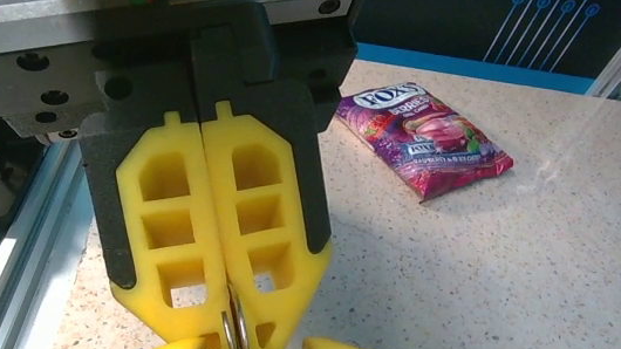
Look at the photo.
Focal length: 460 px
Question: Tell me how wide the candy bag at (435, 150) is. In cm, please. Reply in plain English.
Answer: The width of the candy bag at (435, 150) is 14.3 cm.

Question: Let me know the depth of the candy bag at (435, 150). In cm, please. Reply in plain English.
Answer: From the viewpoint of this photo, the candy bag at (435, 150) is 42.7 cm away.

